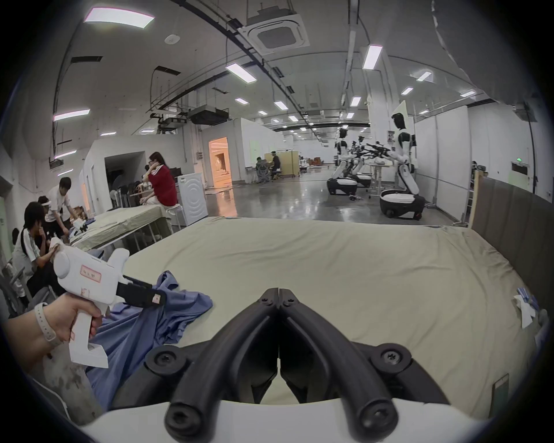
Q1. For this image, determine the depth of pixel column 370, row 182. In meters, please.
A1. 4.27 meters

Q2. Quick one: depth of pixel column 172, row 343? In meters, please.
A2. 0.26 meters

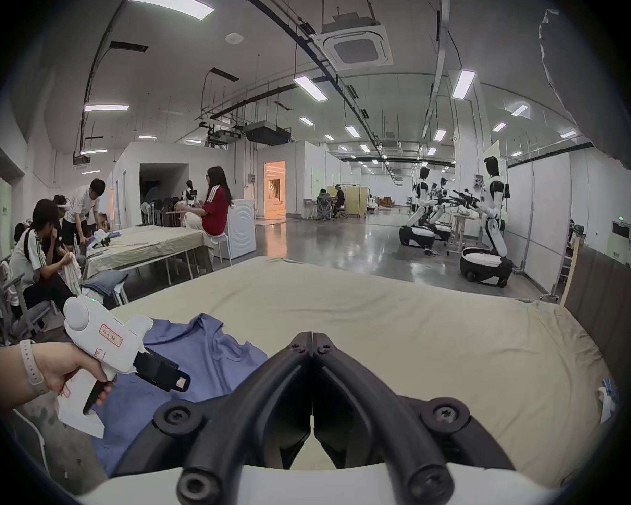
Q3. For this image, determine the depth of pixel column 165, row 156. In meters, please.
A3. 4.77 meters

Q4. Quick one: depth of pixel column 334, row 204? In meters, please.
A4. 7.08 meters

